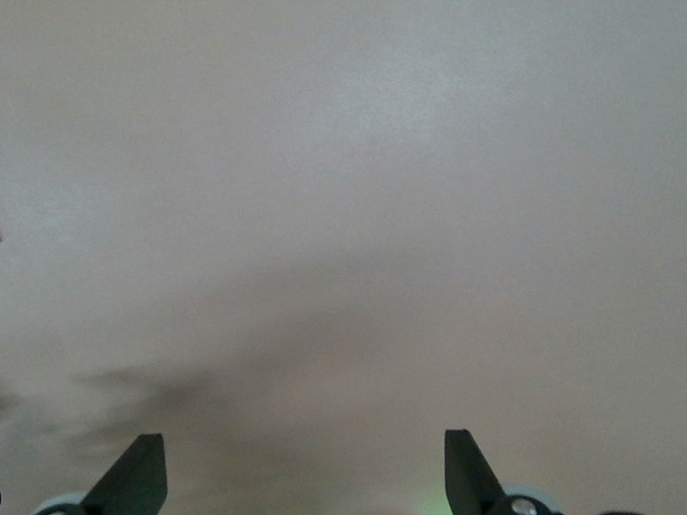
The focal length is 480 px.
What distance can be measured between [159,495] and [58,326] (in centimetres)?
61.8

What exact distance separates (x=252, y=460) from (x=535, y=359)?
0.432 meters

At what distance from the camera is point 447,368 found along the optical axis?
26.11 inches

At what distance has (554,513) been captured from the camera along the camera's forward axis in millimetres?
103

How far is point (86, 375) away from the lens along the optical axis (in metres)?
0.670

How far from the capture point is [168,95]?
0.600 metres

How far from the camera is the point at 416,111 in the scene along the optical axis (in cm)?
60.2

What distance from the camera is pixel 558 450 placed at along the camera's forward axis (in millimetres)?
685

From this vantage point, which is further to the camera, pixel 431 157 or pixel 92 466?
pixel 92 466

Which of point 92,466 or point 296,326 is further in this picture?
point 92,466

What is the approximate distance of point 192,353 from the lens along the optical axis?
0.663 m

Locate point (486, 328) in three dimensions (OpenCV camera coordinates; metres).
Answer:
(0.195, 0.098, 0.652)

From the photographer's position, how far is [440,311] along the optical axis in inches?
25.53

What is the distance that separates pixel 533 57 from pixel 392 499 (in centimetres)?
64.0

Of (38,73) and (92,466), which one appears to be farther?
(92,466)

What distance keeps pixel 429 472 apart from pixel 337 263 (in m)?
0.341

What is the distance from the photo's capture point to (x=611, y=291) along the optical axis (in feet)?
2.105

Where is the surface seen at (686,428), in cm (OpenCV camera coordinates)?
(49.1, 24.5, 67.7)

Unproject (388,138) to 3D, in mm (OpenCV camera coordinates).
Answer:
(58, -151, 608)

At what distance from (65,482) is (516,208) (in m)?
0.765

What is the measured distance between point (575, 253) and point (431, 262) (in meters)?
0.191
